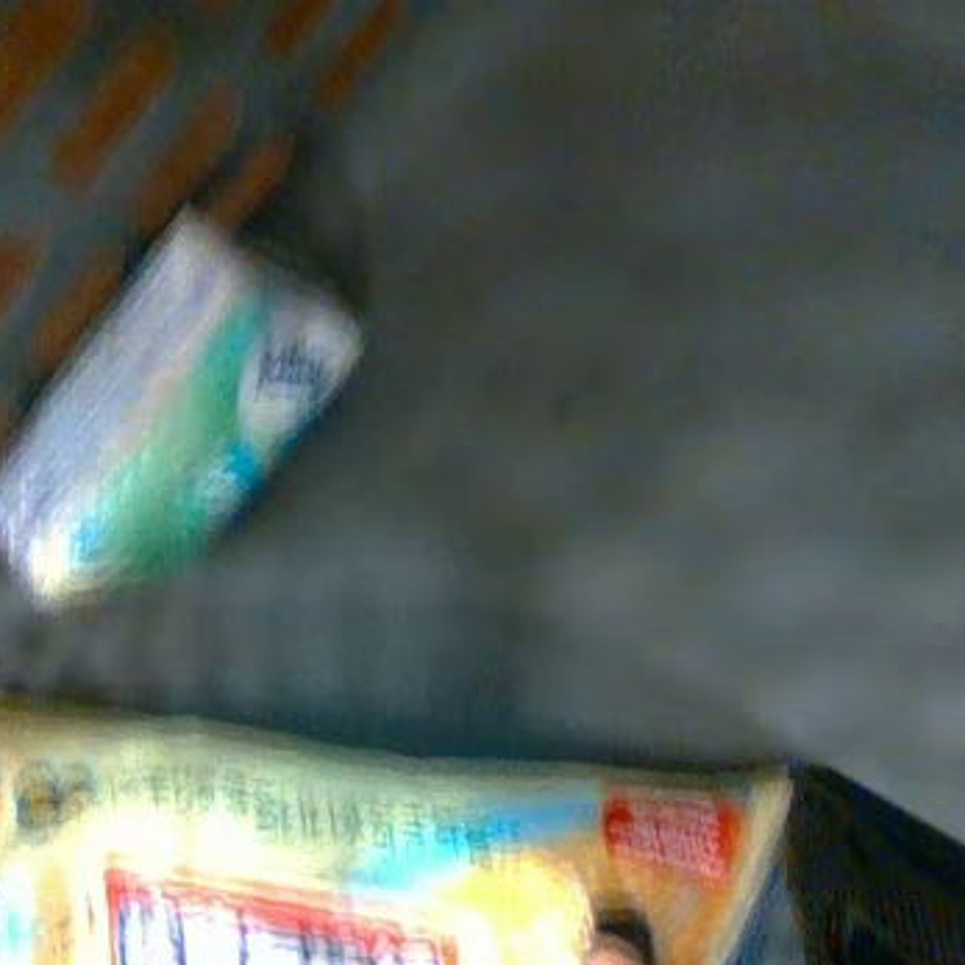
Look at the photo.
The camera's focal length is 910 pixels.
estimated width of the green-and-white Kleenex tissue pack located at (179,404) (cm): 4.6
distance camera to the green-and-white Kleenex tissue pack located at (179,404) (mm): 168
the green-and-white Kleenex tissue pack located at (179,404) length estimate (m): 0.079
